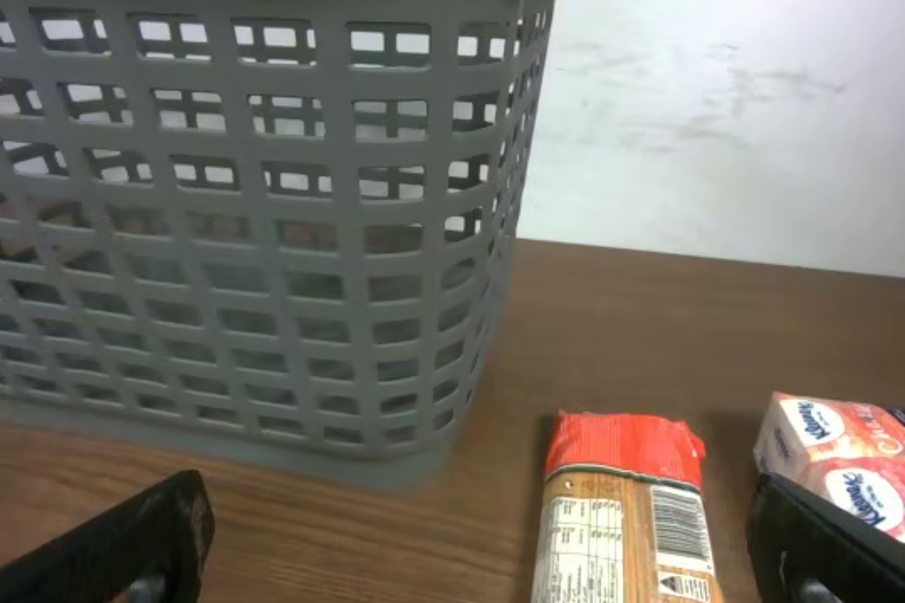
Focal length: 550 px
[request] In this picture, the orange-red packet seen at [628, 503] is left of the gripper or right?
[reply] The answer is right.
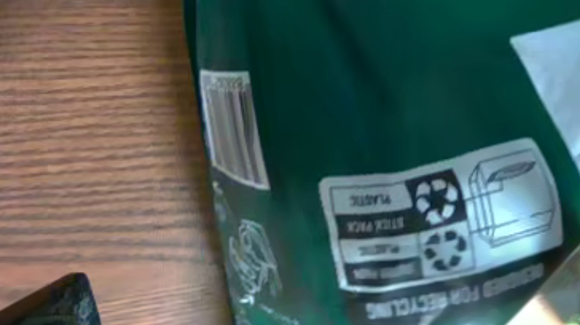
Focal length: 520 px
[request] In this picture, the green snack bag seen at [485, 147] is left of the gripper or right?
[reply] The answer is right.
